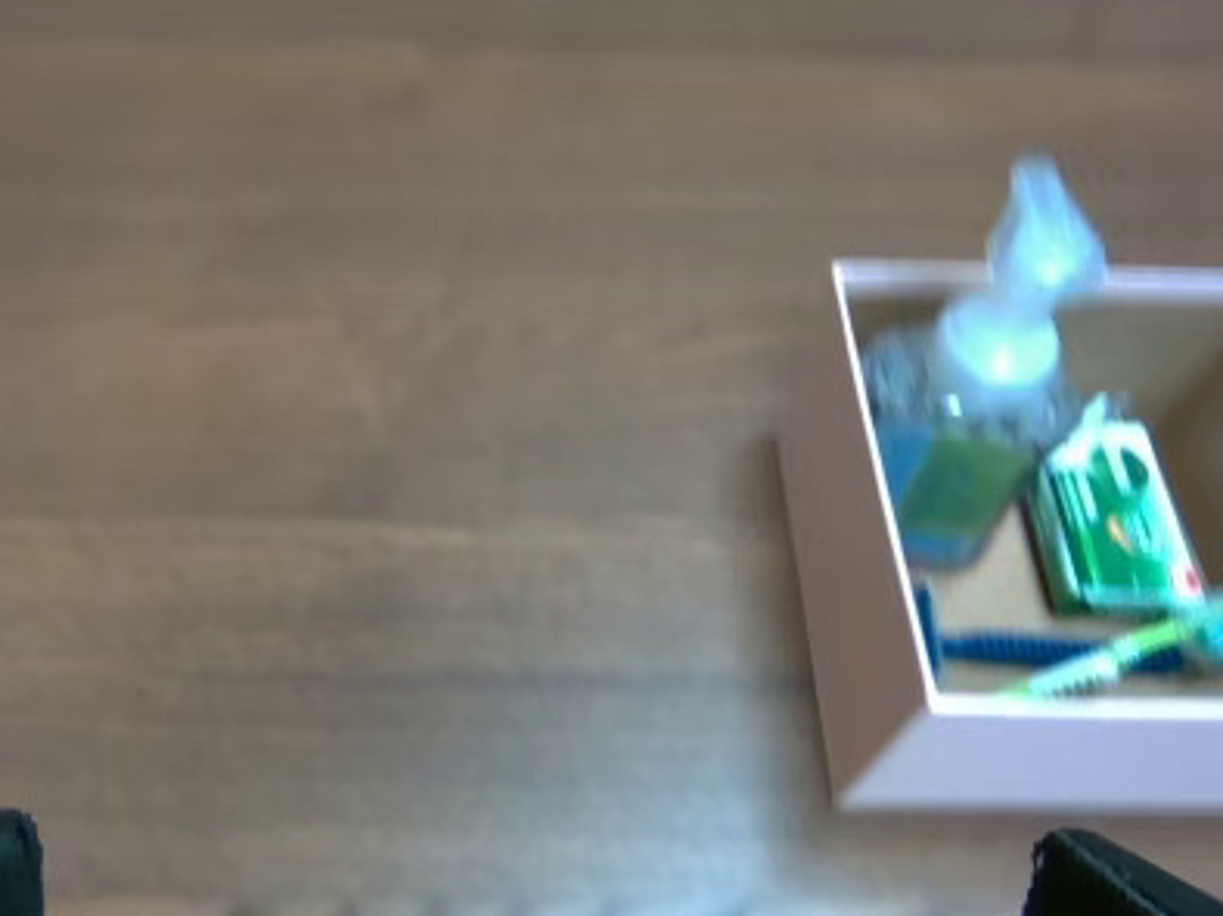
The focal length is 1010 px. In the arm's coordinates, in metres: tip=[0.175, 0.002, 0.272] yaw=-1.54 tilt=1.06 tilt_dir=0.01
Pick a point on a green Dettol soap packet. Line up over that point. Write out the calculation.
Green Dettol soap packet: at (1115, 560)
Spot straight below the gripper: below the image
Gap right in the image ≈ 0.251 m
Gap up in the image ≈ 0.190 m
Image right, in the arm's axes = (cos(yaw), sin(yaw)) = (cos(-1.54), sin(-1.54)) = (0.031, -1.000)
Image up, in the arm's axes = (-sin(yaw), cos(yaw)) = (1.000, 0.031)
Move = gap right × image right + gap up × image up = 0.251 × (0.031, -1.000) + 0.190 × (1.000, 0.031) = (0.198, -0.245) m
New position = tip + move = (0.175, 0.002) + (0.198, -0.245) = (0.373, -0.243) m
Distance to move = √(0.198² + (-0.245)²) = 0.315 m
Lined up to begin with (within 0.02 m)? 0.315 ≥ 0.02, so no
